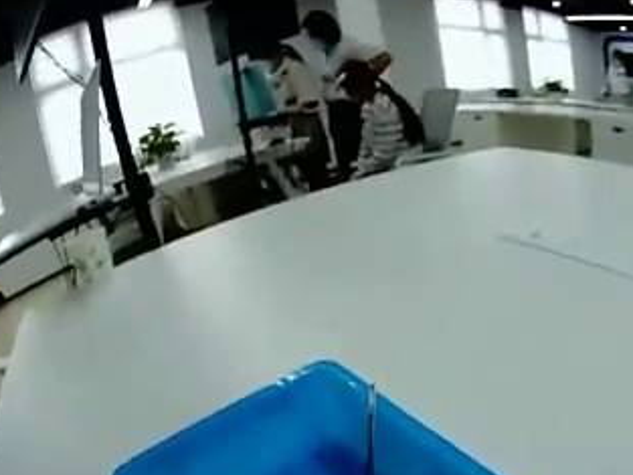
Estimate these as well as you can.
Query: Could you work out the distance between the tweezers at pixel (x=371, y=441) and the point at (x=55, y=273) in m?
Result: 4.44 m
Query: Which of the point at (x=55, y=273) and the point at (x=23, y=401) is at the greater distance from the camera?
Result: The point at (x=55, y=273)
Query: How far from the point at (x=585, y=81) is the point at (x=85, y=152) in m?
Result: 7.05 m
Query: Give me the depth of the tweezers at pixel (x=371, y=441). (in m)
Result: 0.17 m
